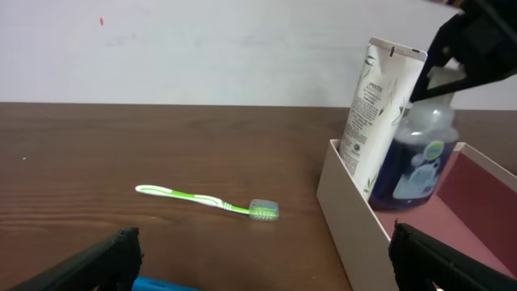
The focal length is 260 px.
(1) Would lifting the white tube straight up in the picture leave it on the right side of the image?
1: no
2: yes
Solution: 2
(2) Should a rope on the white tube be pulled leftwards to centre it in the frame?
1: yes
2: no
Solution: 1
